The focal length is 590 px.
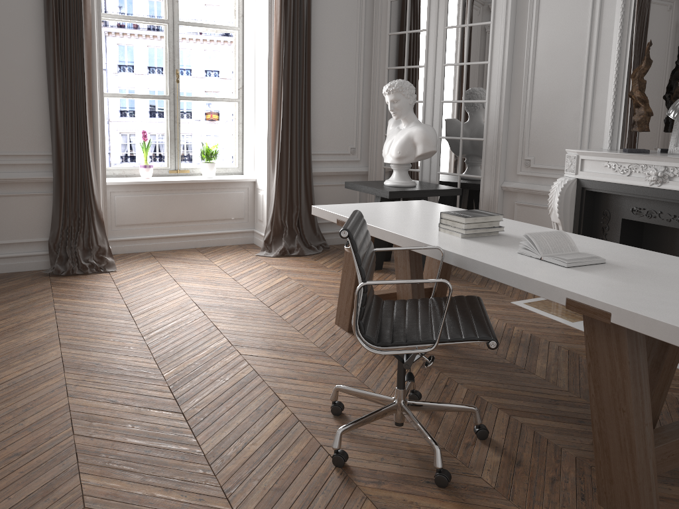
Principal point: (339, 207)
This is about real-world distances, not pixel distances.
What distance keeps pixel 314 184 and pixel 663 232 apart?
3201 mm

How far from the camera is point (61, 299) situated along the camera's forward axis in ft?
13.6

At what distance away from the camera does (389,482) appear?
2.15 metres

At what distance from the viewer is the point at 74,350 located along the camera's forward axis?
3.26 metres

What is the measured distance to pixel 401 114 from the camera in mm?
5001

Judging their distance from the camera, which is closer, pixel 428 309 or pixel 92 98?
pixel 428 309

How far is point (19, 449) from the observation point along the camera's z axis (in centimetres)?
230

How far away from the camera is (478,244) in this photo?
274 cm

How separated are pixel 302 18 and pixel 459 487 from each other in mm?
4515

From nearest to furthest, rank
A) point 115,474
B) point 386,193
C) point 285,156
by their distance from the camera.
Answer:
point 115,474 → point 386,193 → point 285,156

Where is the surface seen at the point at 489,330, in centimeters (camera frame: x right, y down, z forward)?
(55, 46, 217)

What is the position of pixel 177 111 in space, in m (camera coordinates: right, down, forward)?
(-1.63, -0.97, 5.91)

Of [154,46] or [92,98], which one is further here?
[154,46]

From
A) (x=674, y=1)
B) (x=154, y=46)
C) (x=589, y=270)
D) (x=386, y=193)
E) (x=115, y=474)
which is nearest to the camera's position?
(x=115, y=474)

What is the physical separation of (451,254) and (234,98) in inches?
164

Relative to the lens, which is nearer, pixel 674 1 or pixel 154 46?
pixel 674 1

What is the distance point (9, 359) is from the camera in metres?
3.12

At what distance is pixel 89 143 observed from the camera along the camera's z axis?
486cm

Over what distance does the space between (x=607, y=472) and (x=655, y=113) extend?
9.41 ft

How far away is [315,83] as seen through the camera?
231 inches

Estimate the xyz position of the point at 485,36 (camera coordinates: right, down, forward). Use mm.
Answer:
(1264, -1478, 5090)

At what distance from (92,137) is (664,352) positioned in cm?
436

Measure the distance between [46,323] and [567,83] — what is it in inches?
163
